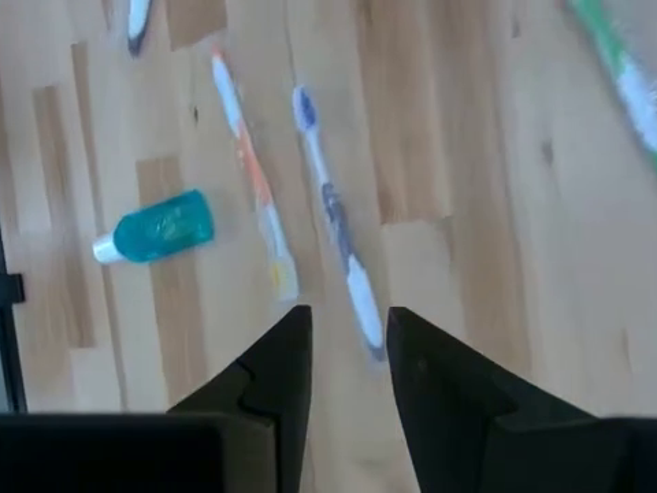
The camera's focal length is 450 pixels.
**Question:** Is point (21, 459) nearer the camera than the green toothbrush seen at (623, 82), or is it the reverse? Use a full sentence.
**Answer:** Measured from the camera, the closer of point (21, 459) and the green toothbrush seen at (623, 82) is point (21, 459).

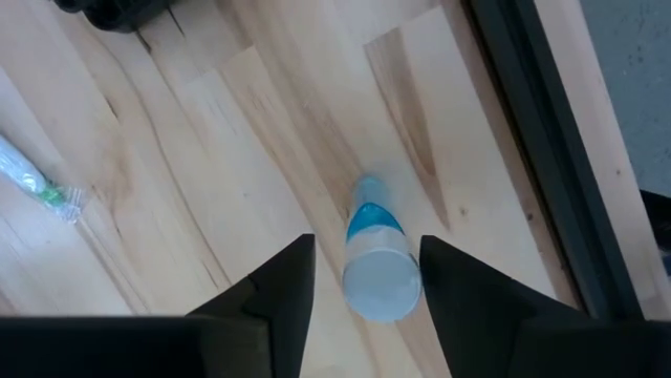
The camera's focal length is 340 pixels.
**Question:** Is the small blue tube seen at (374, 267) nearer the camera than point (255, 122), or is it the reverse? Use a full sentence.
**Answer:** Measured from the camera, the closer of the small blue tube seen at (374, 267) and point (255, 122) is the small blue tube seen at (374, 267).

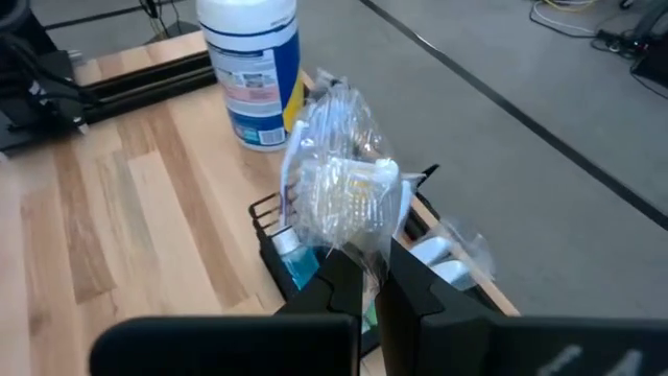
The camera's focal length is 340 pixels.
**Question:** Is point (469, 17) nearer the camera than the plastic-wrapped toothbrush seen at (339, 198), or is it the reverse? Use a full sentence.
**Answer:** Measured from the camera, the closer of point (469, 17) and the plastic-wrapped toothbrush seen at (339, 198) is the plastic-wrapped toothbrush seen at (339, 198).

